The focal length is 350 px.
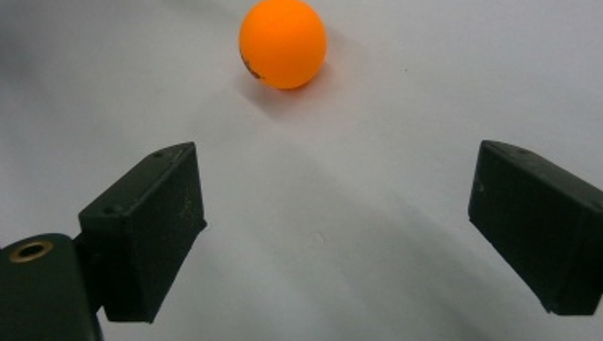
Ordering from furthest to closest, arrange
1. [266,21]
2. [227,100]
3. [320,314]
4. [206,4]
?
1. [206,4]
2. [227,100]
3. [266,21]
4. [320,314]

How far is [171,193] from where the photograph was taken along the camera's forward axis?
0.084 meters

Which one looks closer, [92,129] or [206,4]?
[92,129]

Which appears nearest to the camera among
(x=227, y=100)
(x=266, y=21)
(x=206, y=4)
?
(x=266, y=21)

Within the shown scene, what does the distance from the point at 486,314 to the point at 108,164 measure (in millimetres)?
175

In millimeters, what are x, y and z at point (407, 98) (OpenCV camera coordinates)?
(48, -32, 156)

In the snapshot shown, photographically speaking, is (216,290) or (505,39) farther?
(505,39)

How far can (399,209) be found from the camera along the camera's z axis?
0.133 meters

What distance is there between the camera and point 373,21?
18.4 cm

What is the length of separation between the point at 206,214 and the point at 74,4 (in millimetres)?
217

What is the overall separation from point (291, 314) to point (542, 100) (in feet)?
0.431

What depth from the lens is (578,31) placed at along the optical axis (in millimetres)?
153

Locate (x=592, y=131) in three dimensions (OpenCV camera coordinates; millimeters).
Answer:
(112, -15, 130)

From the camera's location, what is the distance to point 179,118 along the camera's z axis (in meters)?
0.181

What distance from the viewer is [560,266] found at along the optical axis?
61mm

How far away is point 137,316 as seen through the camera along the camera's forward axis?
0.240 feet

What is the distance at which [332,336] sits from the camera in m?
0.117

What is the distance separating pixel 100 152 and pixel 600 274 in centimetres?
19.9

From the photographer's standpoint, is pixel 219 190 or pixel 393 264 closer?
pixel 393 264

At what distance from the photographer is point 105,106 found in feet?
0.646

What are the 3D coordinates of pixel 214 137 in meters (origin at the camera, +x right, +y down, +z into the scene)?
(-0.042, -0.016, 0.170)

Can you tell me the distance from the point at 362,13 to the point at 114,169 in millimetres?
152

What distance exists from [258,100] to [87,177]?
0.093 metres
